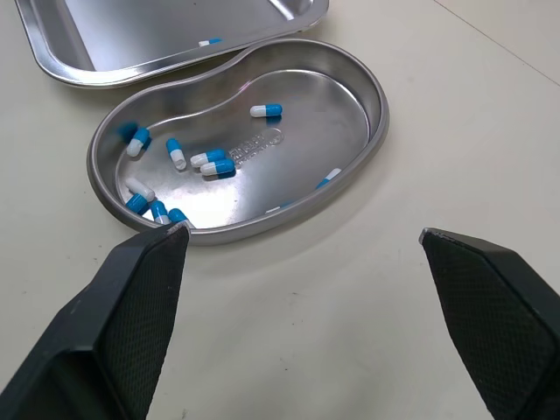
> Measure the tray seen at (333, 124) for me, longest side.
about 17.1 cm
> the depth at the small blue-white capsule seen at (214, 155)?
about 20.3 cm
